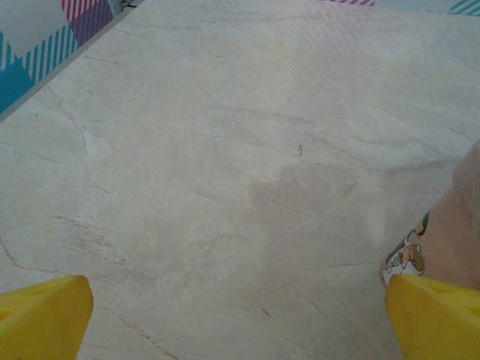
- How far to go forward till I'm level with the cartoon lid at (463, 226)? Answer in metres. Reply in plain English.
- For the fingertips to be even with the cartoon lid at (463, 226), the arm must advance 0.009 m.
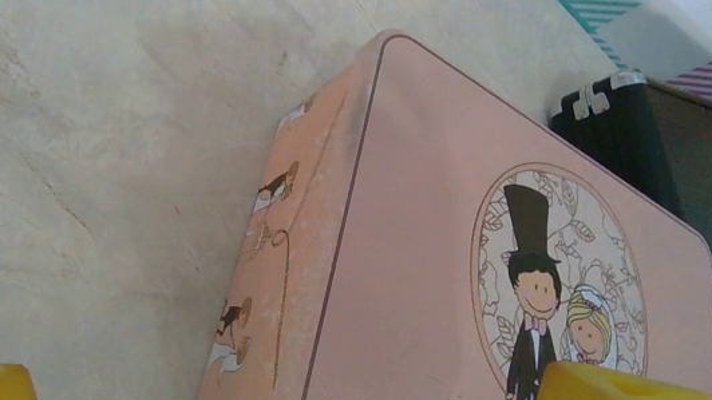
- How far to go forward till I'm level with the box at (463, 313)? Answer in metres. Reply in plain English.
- For the fingertips to be even with the box at (463, 313), the arm must advance 0.083 m.
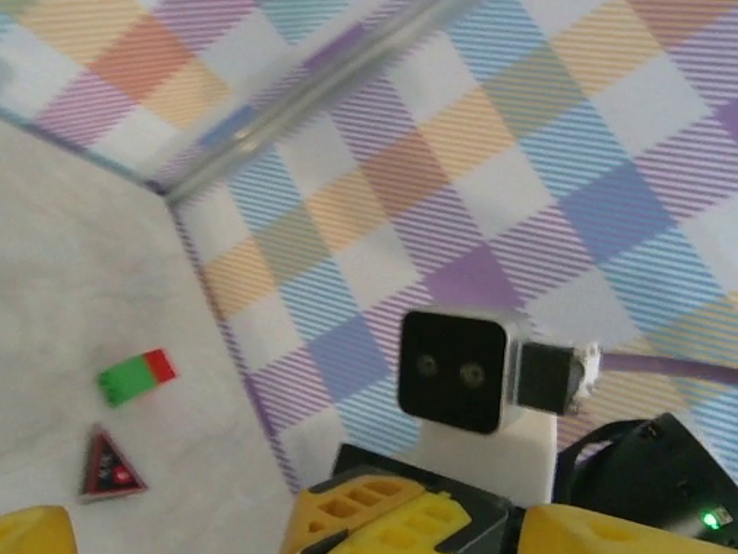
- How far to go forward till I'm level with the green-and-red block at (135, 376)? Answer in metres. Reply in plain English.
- For the fingertips to be even with the green-and-red block at (135, 376), the arm must advance 0.354 m.
